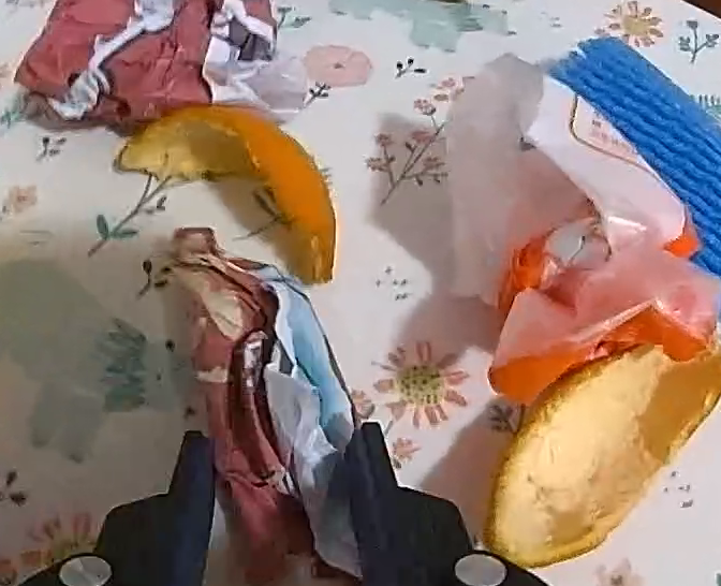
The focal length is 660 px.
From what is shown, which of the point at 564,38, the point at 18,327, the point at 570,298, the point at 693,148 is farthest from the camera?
the point at 564,38

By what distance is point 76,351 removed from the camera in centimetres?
14.5

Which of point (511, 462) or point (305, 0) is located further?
point (305, 0)

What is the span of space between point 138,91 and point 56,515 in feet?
0.344

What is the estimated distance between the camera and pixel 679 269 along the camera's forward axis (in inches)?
4.77

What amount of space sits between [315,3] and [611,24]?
110 millimetres

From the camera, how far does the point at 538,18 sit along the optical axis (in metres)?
0.222

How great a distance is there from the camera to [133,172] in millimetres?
175

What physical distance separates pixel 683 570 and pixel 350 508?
7.8 centimetres

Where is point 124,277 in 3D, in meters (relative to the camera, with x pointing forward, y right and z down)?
(0.157, -0.058, -0.004)

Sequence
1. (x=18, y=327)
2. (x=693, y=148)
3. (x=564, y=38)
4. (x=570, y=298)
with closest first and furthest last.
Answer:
(x=570, y=298) → (x=18, y=327) → (x=693, y=148) → (x=564, y=38)

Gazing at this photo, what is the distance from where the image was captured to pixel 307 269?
0.161 metres

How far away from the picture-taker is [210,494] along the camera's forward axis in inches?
4.23

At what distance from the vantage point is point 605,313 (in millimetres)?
116

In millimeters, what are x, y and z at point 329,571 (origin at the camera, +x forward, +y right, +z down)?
(122, -5, 54)

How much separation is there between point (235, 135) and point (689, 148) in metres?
0.125

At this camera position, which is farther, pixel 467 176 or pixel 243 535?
pixel 467 176

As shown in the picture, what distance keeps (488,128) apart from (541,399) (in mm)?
61

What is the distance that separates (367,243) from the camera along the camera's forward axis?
6.58 inches

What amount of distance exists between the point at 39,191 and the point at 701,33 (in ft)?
0.784

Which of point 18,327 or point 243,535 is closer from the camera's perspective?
point 243,535

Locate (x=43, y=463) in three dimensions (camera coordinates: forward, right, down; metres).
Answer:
(0.130, -0.068, 0.038)

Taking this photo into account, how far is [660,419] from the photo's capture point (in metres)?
0.131
